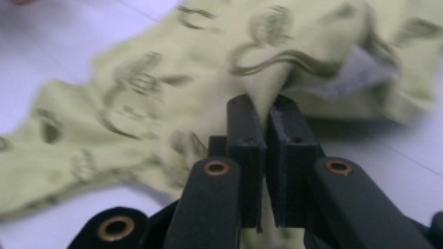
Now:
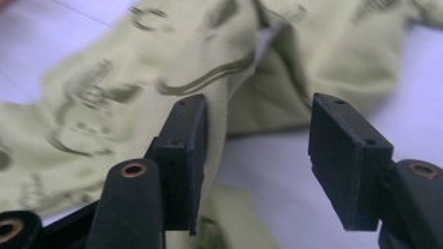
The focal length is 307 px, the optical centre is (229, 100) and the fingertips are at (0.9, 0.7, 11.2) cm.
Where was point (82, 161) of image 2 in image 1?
[130, 142]
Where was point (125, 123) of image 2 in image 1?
[172, 111]
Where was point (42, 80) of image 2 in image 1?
[93, 64]
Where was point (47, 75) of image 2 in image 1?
[97, 59]
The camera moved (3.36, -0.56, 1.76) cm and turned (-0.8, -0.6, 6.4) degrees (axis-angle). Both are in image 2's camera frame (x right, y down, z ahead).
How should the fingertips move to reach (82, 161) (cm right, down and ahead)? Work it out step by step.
Same point in image 1: (130, 142)
Lens distortion: small
With the camera's turn undone = (130, 142) rotated by (0.8, 0.6, -6.4) degrees = (139, 148)
Shift in x = 139 - 82 = 57 px
Pixels from centre = 139 - 229 = -90 px
Depth = (focal length · move right - pixels from centre · move ahead) / shift = (307 · 3.36 - (-90) · 1.76) / 57 = (1031.52 - (-158.4)) / 57 = 1189.92 / 57 = 20.9 cm
Right of the camera = (x - centre x) · depth / focal length = (82 - 229) · 20.9 / 307 = -10.0 cm
Down from the camera = (y - centre y) · depth / focal length = (161 - 100) · 20.9 / 307 = 4.2 cm
Offset = (right, down, depth) - fingertips = (-10.0, 4.2, 20.9) - (0.9, 0.7, 11.2) = (-10.9, 3.5, 9.7) cm
Between the fingers? no
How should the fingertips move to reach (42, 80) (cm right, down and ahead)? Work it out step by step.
Same point in image 1: (93, 64)
Lens distortion: small
With the camera's turn undone = (93, 64) rotated by (0.8, 0.6, -6.4) degrees = (93, 75)
Shift in x = 93 - 42 = 51 px
Pixels from centre = 93 - 229 = -136 px
Depth = (focal length · move right - pixels from centre · move ahead) / shift = (307 · 3.36 - (-136) · 1.76) / 51 = (1031.52 - (-239.36)) / 51 = 1270.88 / 51 = 24.9 cm
Right of the camera = (x - centre x) · depth / focal length = (42 - 229) · 24.9 / 307 = -15.2 cm
Down from the camera = (y - centre y) · depth / focal length = (80 - 100) · 24.9 / 307 = -1.6 cm
Offset = (right, down, depth) - fingertips = (-15.2, -1.6, 24.9) - (0.9, 0.7, 11.2) = (-16.1, -2.3, 13.7) cm
Between the fingers? no
